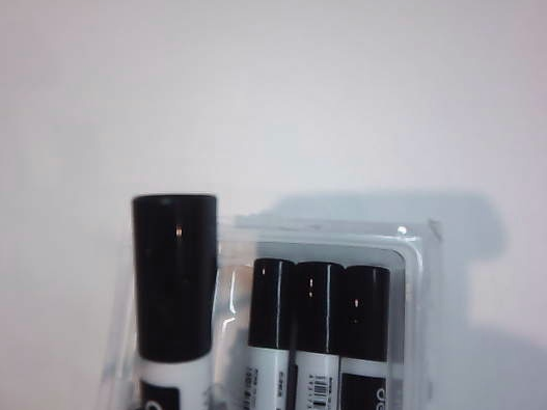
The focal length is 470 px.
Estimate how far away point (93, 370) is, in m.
0.191
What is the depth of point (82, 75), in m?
0.227
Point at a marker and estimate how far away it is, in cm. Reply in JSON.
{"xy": [174, 224], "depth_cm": 8.4}
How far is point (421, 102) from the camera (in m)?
0.187
